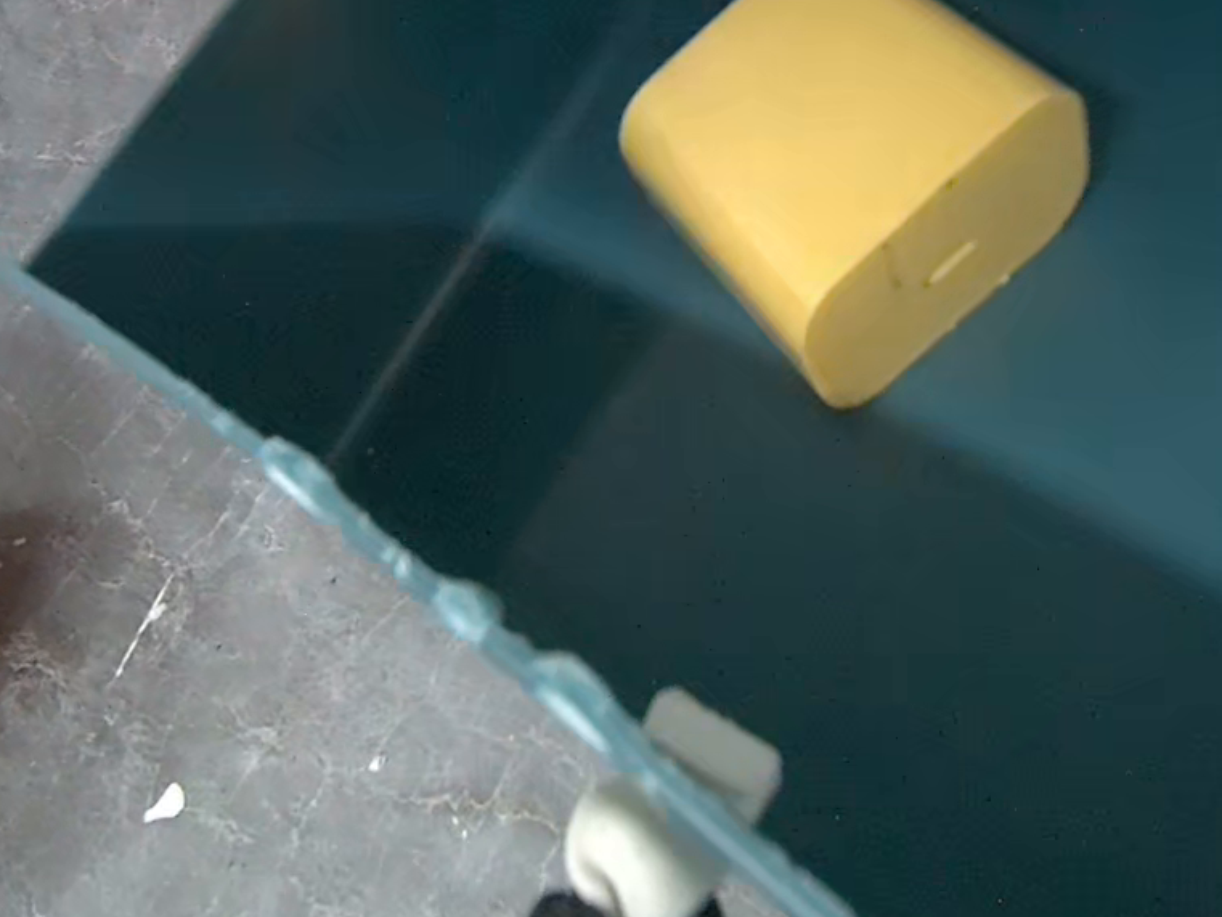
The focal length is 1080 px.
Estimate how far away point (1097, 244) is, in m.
0.133
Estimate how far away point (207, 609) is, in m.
0.271
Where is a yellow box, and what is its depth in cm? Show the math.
Position in the image: (859, 154)
Edges: (732, 1), (989, 293)
Size in pixels = √((989 - 732)² + (293 - 1)²) = 389 px
True size ≈ 4.7 cm
Depth = focal length × true size / size in pixels = 1080 × 4.7 / 389 = 13.0 cm
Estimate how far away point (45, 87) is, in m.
0.413
